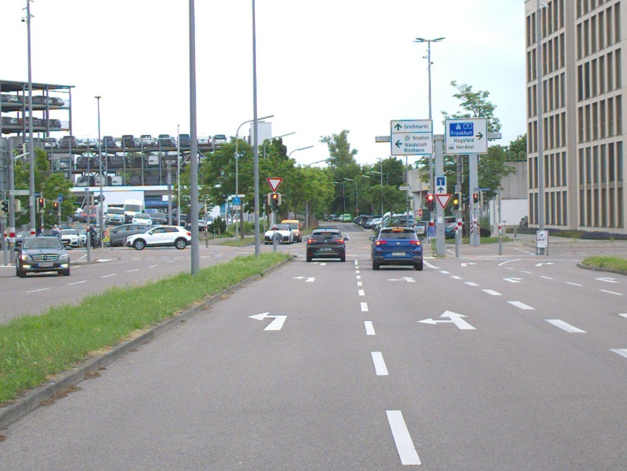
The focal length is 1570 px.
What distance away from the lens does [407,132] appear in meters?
77.0

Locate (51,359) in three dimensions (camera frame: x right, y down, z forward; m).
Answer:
(-2.57, 1.20, 15.35)

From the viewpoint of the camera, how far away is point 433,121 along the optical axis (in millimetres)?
76931

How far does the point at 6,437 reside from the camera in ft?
37.1

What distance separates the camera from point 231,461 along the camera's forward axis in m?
10.2

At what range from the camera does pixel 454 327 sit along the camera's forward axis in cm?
2405

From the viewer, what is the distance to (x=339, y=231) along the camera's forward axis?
6825 centimetres

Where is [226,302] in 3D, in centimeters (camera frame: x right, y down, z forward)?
(-169, 129, 3039)

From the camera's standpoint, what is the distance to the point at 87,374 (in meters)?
15.2

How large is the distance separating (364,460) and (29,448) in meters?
2.37

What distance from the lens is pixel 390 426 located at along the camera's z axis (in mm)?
12032

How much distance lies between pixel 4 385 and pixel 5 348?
2.60 meters

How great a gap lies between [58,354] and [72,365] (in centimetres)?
47

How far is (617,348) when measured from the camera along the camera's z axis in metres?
19.6

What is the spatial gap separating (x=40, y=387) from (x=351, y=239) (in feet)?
180

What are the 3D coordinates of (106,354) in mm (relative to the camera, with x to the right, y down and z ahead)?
(-2256, 1281, 17037)
